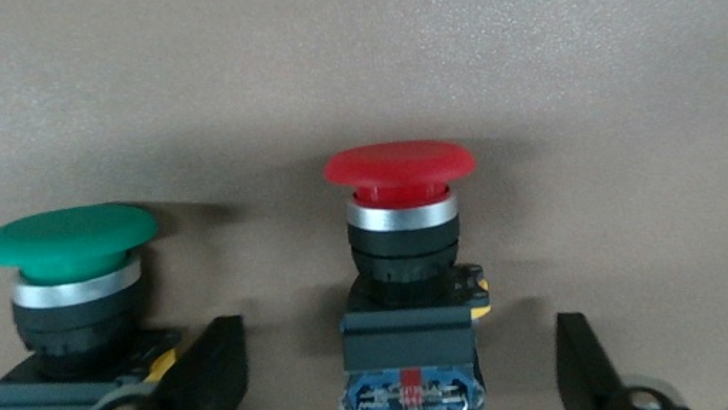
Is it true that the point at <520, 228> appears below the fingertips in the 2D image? no
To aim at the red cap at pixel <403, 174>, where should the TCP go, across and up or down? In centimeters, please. right by 0, up by 5
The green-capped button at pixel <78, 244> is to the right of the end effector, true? no
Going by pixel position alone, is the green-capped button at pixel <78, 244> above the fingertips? yes
